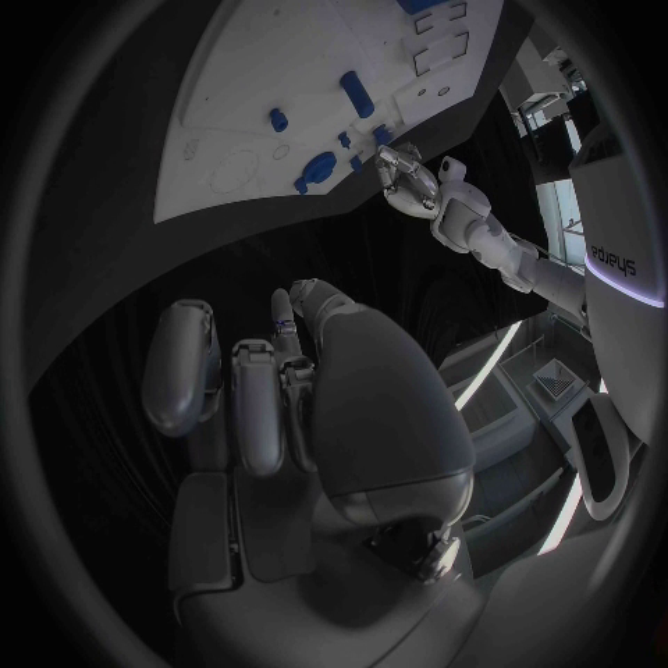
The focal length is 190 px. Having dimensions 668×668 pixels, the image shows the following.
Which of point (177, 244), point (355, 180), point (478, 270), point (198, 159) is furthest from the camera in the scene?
point (478, 270)

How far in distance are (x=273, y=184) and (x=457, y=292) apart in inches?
50.37

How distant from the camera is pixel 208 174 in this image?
14.2cm

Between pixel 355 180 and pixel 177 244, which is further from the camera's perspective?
pixel 355 180

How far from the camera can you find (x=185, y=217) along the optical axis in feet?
0.571

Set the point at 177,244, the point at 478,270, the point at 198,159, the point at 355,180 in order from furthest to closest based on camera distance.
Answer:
1. the point at 478,270
2. the point at 355,180
3. the point at 177,244
4. the point at 198,159

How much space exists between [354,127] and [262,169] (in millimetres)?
134

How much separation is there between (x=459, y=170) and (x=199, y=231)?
0.415m

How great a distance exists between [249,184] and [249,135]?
0.243ft

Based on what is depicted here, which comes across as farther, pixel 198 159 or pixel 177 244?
pixel 177 244

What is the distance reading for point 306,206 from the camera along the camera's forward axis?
408 millimetres

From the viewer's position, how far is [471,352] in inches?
91.77

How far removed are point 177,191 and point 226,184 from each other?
0.060 meters

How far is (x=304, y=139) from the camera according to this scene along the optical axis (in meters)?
0.183

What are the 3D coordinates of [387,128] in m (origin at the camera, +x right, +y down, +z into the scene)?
(0.084, -0.234, 0.200)

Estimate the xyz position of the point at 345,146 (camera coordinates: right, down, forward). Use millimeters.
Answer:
(24, -208, 212)

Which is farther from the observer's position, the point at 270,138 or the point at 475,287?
the point at 475,287

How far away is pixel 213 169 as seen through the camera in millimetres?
141

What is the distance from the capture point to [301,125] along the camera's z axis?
15.7 cm

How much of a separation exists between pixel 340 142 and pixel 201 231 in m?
0.230

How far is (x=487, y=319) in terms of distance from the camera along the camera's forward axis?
3.905ft

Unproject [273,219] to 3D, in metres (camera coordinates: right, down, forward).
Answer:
(-0.116, -0.192, 0.357)

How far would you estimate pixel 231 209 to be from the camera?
230 mm
